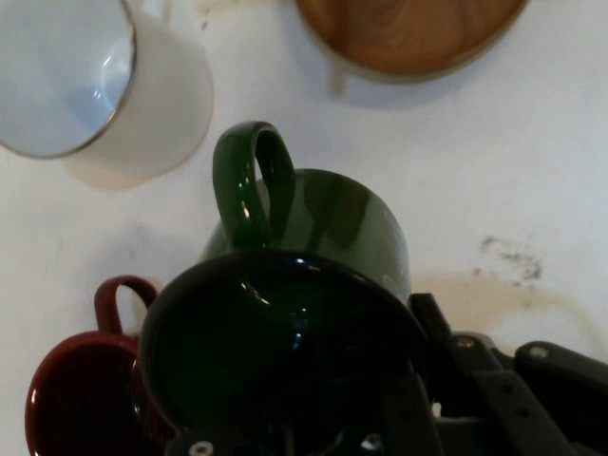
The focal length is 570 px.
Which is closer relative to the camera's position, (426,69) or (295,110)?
(426,69)

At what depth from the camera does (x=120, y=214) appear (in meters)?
0.404

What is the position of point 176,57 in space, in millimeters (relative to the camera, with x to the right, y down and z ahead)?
(-77, -102, 345)

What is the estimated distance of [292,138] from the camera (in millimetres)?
369

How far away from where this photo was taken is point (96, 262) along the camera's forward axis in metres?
0.408

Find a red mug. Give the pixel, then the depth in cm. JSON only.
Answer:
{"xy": [81, 389], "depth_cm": 33.2}

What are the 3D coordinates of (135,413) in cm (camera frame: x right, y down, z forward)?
(-10.7, 11.9, 36.8)

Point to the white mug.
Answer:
[105, 85]

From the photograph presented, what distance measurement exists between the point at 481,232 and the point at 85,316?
0.900 ft

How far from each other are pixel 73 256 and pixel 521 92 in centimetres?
31.6

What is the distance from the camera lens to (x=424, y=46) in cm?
33.3

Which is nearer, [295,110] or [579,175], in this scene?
[579,175]

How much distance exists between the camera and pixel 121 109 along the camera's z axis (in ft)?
0.969

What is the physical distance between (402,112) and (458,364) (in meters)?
0.242

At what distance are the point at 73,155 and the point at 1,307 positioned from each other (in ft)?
0.633

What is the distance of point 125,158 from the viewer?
1.115ft

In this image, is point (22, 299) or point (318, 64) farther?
point (22, 299)

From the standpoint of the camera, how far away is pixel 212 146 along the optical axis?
0.386 m

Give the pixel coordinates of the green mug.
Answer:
(313, 275)

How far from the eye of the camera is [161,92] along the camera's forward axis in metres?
0.324
